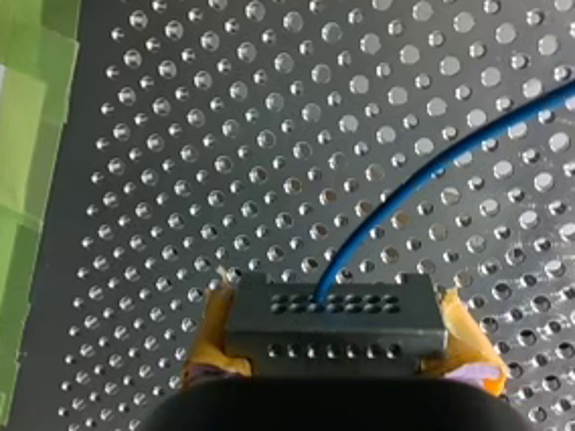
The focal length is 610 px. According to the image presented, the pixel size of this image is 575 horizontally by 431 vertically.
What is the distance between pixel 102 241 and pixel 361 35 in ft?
0.622

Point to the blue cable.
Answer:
[503,126]

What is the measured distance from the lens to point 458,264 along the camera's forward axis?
312mm

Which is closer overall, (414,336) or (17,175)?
(414,336)

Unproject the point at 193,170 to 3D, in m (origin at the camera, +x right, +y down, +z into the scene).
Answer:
(-0.051, -0.024, 0.338)

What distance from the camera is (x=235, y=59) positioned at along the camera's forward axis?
0.316 meters

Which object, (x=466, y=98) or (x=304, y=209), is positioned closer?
(x=466, y=98)

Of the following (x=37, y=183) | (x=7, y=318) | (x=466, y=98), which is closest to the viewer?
(x=466, y=98)

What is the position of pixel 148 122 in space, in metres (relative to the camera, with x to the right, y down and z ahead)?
(-0.075, -0.050, 0.338)

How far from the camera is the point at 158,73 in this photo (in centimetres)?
32.9

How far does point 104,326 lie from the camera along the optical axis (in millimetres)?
380

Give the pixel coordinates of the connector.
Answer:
[337,316]

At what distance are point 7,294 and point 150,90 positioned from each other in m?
0.165

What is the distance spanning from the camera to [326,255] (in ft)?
1.089

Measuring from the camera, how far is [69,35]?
0.337 metres

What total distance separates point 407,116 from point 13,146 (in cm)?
22.6

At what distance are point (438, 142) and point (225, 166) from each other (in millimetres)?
115

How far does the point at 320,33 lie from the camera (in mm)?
302

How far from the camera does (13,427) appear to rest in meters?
0.420
